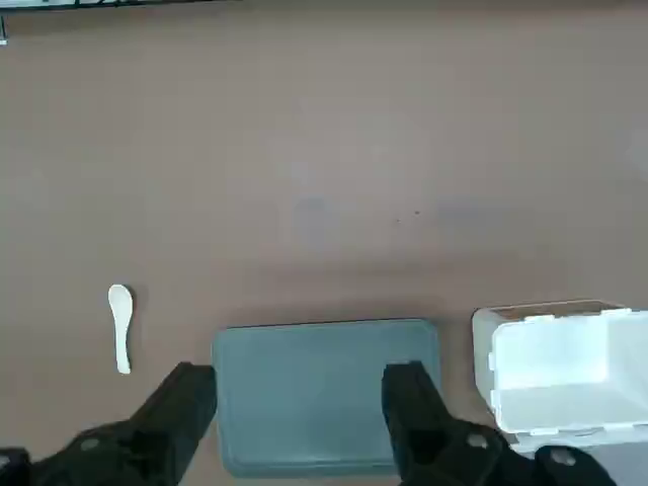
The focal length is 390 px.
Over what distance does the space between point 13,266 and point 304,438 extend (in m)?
0.537

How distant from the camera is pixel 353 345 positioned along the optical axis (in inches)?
23.76

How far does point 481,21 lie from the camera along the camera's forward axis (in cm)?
55.8

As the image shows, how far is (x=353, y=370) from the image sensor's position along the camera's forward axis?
0.607 meters

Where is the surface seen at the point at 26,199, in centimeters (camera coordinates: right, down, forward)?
(-46.9, -7.4, 60.6)

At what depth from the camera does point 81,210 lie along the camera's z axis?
604 mm

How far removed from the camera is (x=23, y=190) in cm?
60.5

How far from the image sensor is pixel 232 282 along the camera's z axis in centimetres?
60.7

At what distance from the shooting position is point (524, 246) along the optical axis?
0.585m

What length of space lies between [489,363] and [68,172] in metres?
0.670

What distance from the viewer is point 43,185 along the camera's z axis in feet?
1.979

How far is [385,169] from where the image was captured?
58.2cm

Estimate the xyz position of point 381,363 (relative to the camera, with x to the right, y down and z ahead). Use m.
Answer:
(0.084, 0.181, 0.605)

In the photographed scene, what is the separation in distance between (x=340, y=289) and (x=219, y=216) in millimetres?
216

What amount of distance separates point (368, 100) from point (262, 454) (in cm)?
57.3

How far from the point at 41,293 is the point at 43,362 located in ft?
0.380

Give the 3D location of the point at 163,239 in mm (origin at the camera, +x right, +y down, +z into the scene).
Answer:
(-253, -12, 604)

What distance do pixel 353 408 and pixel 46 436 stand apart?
1.677ft
